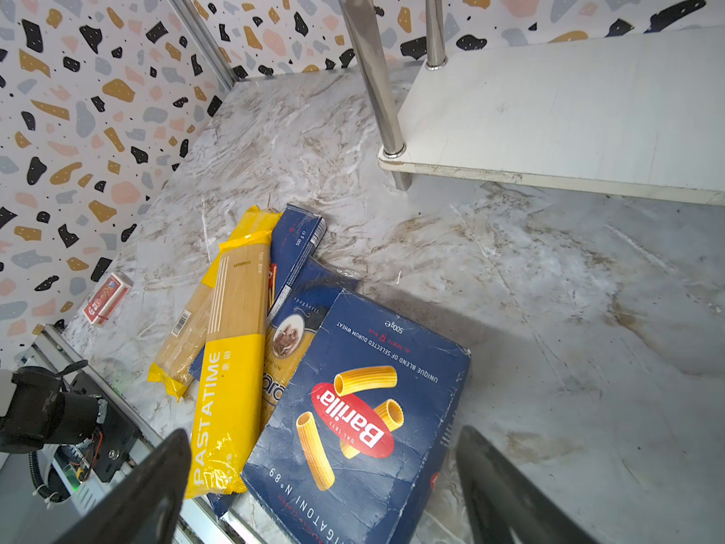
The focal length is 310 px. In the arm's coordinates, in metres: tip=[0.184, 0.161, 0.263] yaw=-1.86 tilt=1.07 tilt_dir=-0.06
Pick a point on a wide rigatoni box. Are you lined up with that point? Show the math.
Wide rigatoni box: at (344, 463)
Going straight down, the gripper lands at: (414, 464)
Offset right in the picture ~ -0.060 m
Offset up in the picture ~ 0.001 m
Picture right, in the arm's axes = (cos(yaw), sin(yaw)) = (cos(-1.86), sin(-1.86)) = (-0.285, -0.958)
Picture up, in the arm's axes = (-sin(yaw), cos(yaw)) = (0.958, -0.285)
Move = offset right * picture right + offset up * picture up = -0.060 * (-0.285, -0.958) + 0.001 * (0.958, -0.285) = (0.018, 0.057) m
New position = tip + move = (0.184, 0.161) + (0.018, 0.057) = (0.202, 0.218) m
Length of the move = sqrt(0.018**2 + 0.057**2) = 0.060 m
Lined up (within 0.02 m)? 0.060 >= 0.02, so no
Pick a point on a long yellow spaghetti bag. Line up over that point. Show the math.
Long yellow spaghetti bag: at (232, 372)
Going straight down, the gripper lands at: (414, 464)
Offset right in the picture ~ -0.202 m
Offset up in the picture ~ 0.089 m
Picture right, in the arm's axes = (cos(yaw), sin(yaw)) = (cos(-1.86), sin(-1.86)) = (-0.285, -0.958)
Picture up, in the arm's axes = (-sin(yaw), cos(yaw)) = (0.958, -0.285)
Move = offset right * picture right + offset up * picture up = -0.202 * (-0.285, -0.958) + 0.089 * (0.958, -0.285) = (0.143, 0.168) m
New position = tip + move = (0.184, 0.161) + (0.143, 0.168) = (0.327, 0.329) m
Length of the move = sqrt(0.143**2 + 0.168**2) = 0.221 m
Lined up before moving (within 0.02 m)? 0.221 >= 0.02, so no
